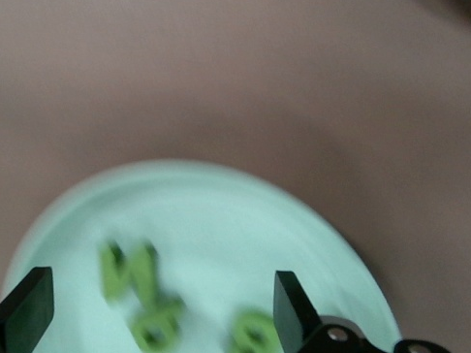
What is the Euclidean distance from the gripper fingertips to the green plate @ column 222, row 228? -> 4.2cm
